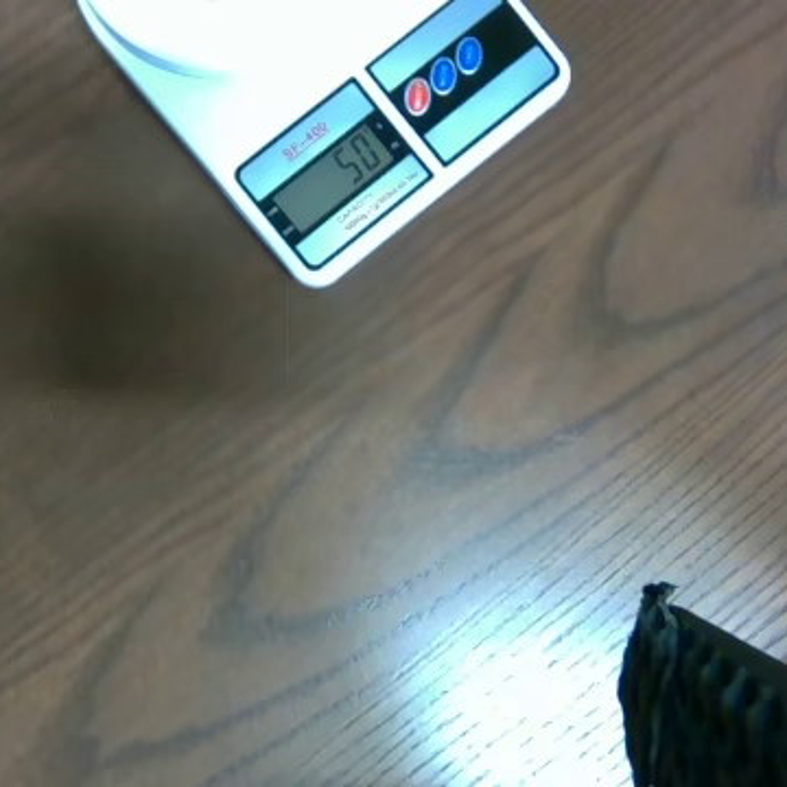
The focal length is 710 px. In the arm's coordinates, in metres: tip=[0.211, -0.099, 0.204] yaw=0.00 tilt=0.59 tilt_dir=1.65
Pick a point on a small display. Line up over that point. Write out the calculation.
Small display: at (357, 160)
Going straight down, the gripper lands at: (320, 537)
Error right in the image ≈ 0.016 m
Error up in the image ≈ 0.160 m
Image right, in the arm's axes = (cos(yaw), sin(yaw)) = (cos(0.00), sin(0.00)) = (1.000, 0.000)
Image up, in the arm's axes = (-sin(yaw), cos(yaw)) = (0.000, 1.000)
Move = error right × image right + error up × image up = 0.016 × (1.000, 0.000) + 0.160 × (0.000, 1.000) = (0.016, 0.160) m
New position = tip + move = (0.211, -0.099) + (0.016, 0.160) = (0.227, 0.061) m
Distance to move = √(0.016² + 0.160²) = 0.161 m
Already lined up (within 0.02 m)? 0.161 ≥ 0.02, so no
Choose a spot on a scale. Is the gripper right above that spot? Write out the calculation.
Scale: at (342, 101)
Going straight down, the gripper lands at: (320, 537)
Error right in the image ≈ 0.009 m
Error up in the image ≈ 0.185 m
Image right, in the arm's axes = (cos(yaw), sin(yaw)) = (cos(0.00), sin(0.00)) = (1.000, 0.000)
Image up, in the arm's axes = (-sin(yaw), cos(yaw)) = (0.000, 1.000)
Move = error right × image right + error up × image up = 0.009 × (1.000, 0.000) + 0.185 × (0.000, 1.000) = (0.009, 0.185) m
New position = tip + move = (0.211, -0.099) + (0.009, 0.185) = (0.220, 0.086) m
Distance to move = √(0.009² + 0.185²) = 0.185 m
Lined up (within 0.02 m)? 0.185 ≥ 0.02, so no
